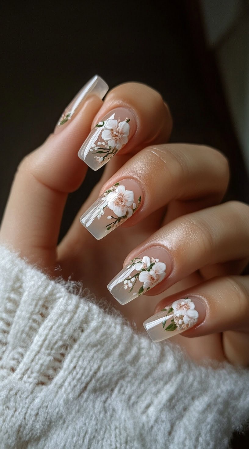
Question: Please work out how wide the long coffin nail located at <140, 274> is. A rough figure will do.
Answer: 1 centimeter.

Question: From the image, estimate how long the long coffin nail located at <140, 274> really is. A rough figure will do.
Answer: 2 centimeters.

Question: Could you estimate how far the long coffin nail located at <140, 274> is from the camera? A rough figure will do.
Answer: 11 centimeters.

